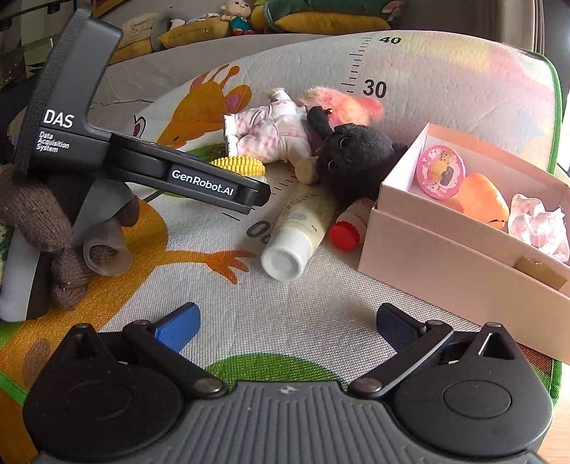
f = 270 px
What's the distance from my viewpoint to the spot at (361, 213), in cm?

19.1 centimeters

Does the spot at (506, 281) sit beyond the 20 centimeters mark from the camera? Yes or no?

no

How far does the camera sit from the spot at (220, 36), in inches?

38.0 inches

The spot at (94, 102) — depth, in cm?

142.8 centimeters

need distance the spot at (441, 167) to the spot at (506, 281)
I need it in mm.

161 millimeters

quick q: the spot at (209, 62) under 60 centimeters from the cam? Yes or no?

no

